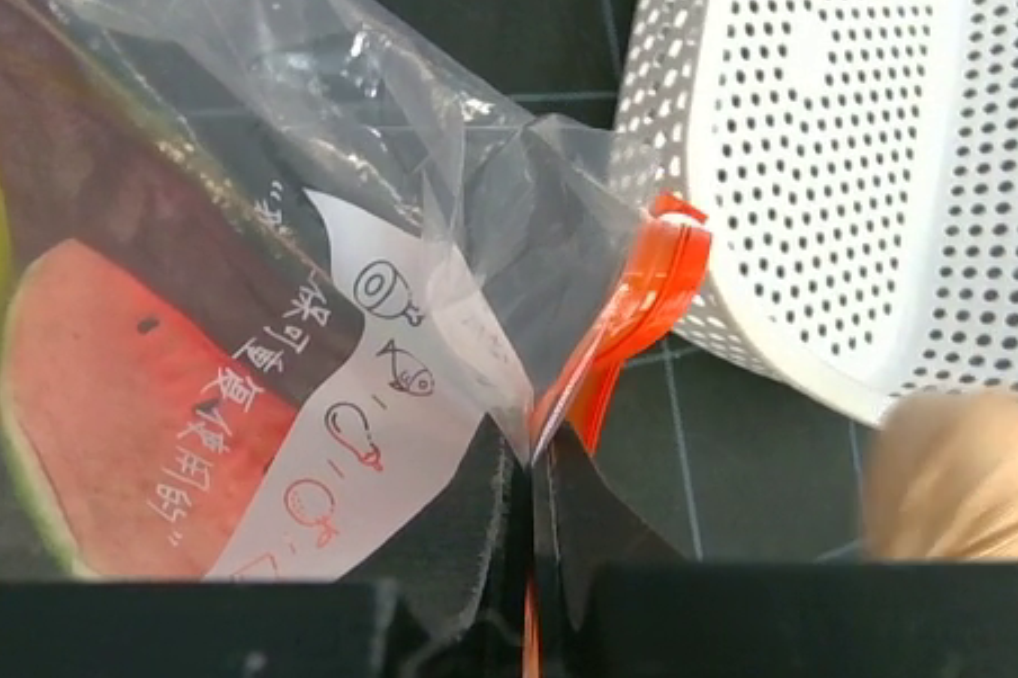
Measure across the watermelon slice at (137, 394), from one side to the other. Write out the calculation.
Actual size ≈ 6.1 cm
Opposite edges: (38, 523), (192, 324)
Size in the image = sqrt((192 - 38)^2 + (523 - 324)^2) = 252 px
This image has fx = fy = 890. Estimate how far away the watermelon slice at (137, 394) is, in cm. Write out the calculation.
Depth = focal length * actual size / size in the image = 890 * 6.1 / 252 = 21.5 cm
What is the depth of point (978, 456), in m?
0.155
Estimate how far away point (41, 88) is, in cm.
22.7
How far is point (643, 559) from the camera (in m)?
0.083
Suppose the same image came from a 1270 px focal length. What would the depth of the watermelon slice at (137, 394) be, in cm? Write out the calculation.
Depth = focal length * actual size / size in the image = 1270 * 6.1 / 252 = 30.7 cm
